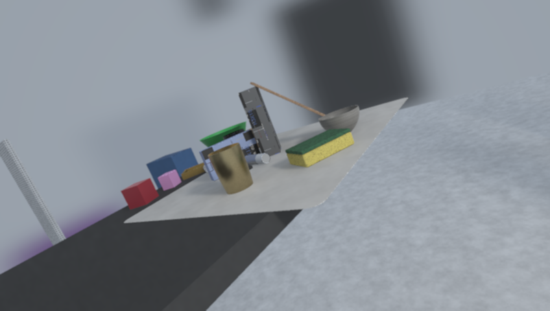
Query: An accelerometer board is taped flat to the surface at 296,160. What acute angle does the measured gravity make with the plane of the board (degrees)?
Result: 0°.
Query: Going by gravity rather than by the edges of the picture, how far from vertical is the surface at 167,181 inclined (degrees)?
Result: 0°.
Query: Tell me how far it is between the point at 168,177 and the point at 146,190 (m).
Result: 0.068 m.
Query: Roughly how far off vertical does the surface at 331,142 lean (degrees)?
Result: 3°.
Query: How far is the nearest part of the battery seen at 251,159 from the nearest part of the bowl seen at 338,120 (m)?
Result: 0.120 m.
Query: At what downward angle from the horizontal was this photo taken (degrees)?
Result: 11°.
